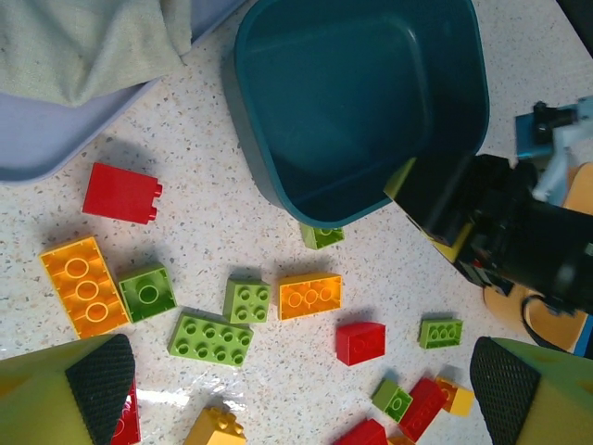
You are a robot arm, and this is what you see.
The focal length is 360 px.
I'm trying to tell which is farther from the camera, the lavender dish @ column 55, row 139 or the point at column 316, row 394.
The point at column 316, row 394

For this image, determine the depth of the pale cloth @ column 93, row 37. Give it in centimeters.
21.6 centimeters

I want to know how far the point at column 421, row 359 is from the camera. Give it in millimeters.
432 millimeters

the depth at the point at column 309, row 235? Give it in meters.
0.315 meters

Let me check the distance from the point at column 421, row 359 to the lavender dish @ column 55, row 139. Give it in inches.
16.8 inches

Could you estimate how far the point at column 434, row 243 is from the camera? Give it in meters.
0.267 meters

